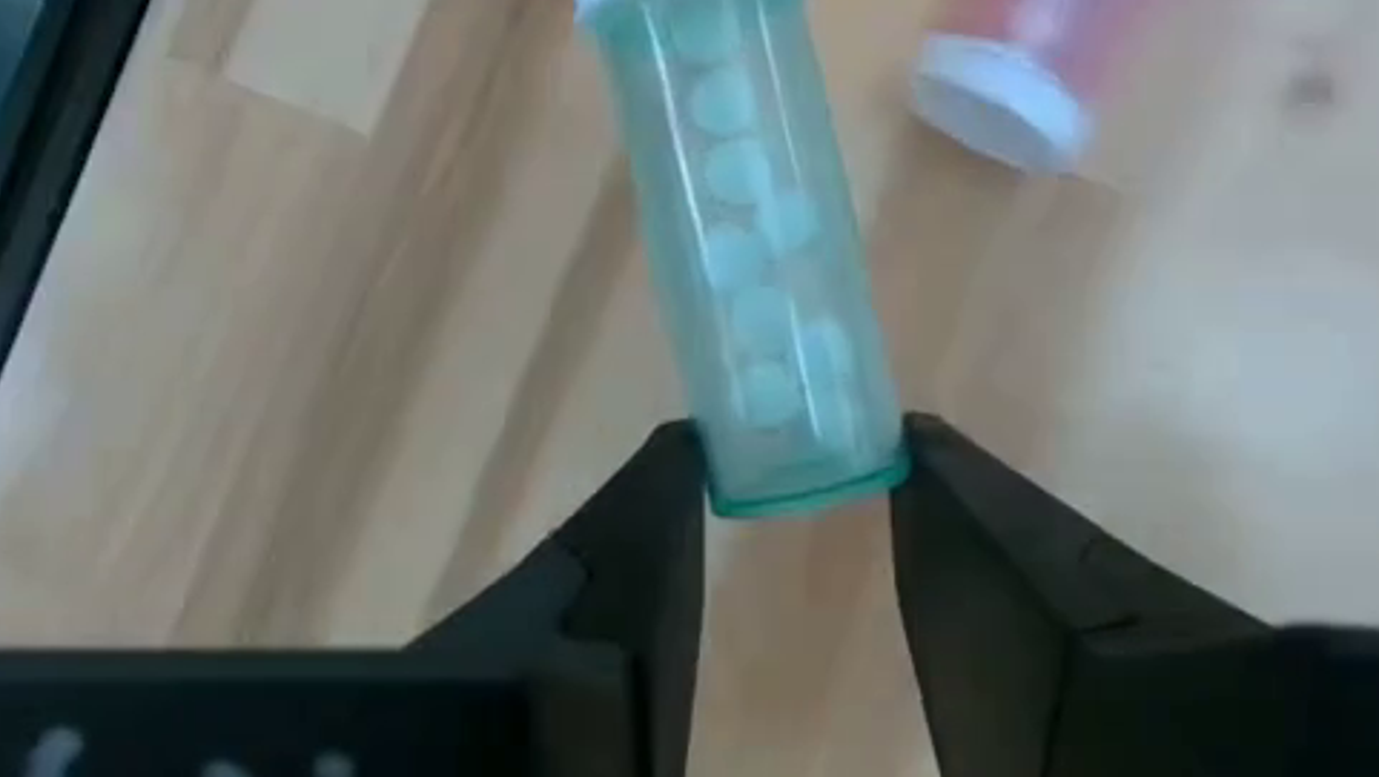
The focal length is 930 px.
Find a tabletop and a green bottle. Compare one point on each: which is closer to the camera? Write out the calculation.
Tabletop: pixel (1265, 356), depth: about 13.7 cm
Green bottle: pixel (746, 213), depth: about 9.9 cm
Compare the depths: 9.9 < 13.7
Answer: green bottle
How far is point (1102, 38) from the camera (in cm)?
14.3
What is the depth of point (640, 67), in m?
0.10
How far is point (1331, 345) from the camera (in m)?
0.14
